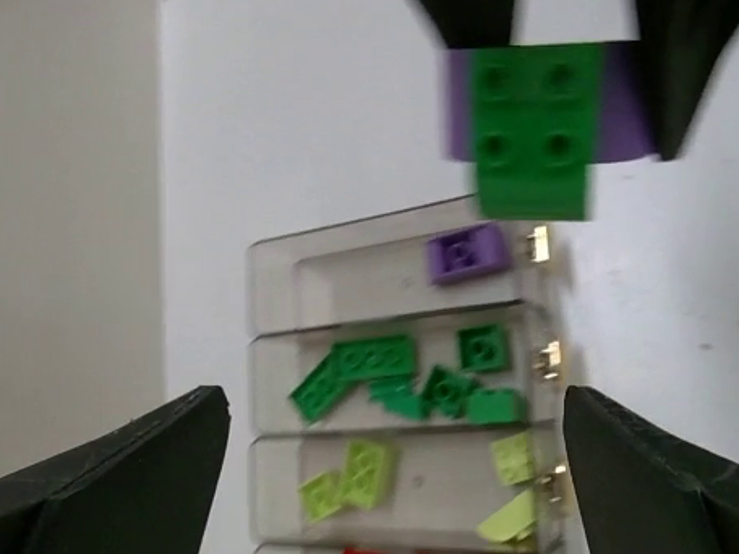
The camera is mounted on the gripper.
Operator: If the green brick near column 368, row 357 were slid straight toward the green block near column 533, row 93, would it move left or right across the image?
Robot: Right
Operator: Turn the image upside down: which of the purple brick near column 472, row 251 or the green brick near column 368, row 357 would now appear higher?
Robot: The green brick
Operator: If this image loads line by line from the bottom up, which of the purple brick near column 472, row 251 or the green brick near column 368, row 357 appears on screen first?
Robot: The green brick
Operator: If the arm picks up objects in order from the left of the image to the right, which does it grab first, the green block near column 533, row 93 or the green brick near column 368, row 357?
Robot: The green brick
Operator: At a constant speed, which of the green block near column 533, row 93 or the green brick near column 368, row 357 would the camera reach later if heading straight for it?
Robot: The green brick
